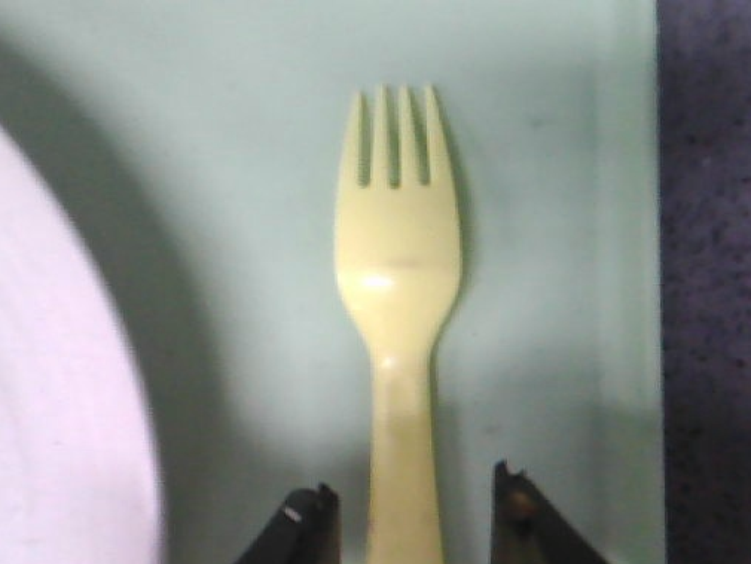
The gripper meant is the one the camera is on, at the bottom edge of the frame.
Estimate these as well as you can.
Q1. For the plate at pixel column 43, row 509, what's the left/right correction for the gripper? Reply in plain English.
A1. Best guess: 0.079 meters left.

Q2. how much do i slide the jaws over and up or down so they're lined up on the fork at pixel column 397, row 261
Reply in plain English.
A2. 0.003 meters left and 0.033 meters up in the gripper's own frame.

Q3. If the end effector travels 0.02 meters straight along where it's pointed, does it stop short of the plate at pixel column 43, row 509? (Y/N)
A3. Y

